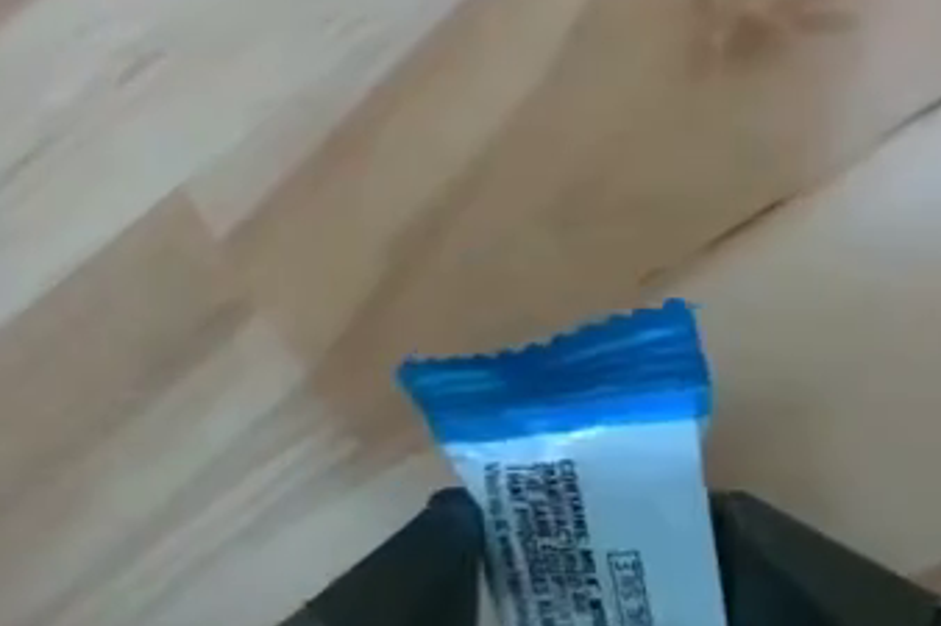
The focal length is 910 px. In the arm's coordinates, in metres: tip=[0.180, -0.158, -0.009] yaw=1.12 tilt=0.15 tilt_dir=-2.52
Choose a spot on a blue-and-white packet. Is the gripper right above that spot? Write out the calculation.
Blue-and-white packet: at (597, 571)
Going straight down, the gripper lands at: (597, 529)
Gap right in the picture ≈ 0.000 m
Gap up in the picture ≈ 0.002 m
Picture right, in the arm's axes = (cos(yaw), sin(yaw)) = (cos(1.12), sin(1.12)) = (0.436, 0.900)
Picture up, in the arm's axes = (-sin(yaw), cos(yaw)) = (-0.900, 0.436)
Move = gap right × picture right + gap up × picture up = 0.000 × (0.436, 0.900) + 0.002 × (-0.900, 0.436) = (-0.002, 0.001) m
New position = tip + move = (0.180, -0.158) + (-0.002, 0.001) = (0.178, -0.157) m
Distance to move = √((-0.002)² + 0.001²) = 0.002 m
Lined up (within 0.02 m)? 0.002 < 0.02, so yes
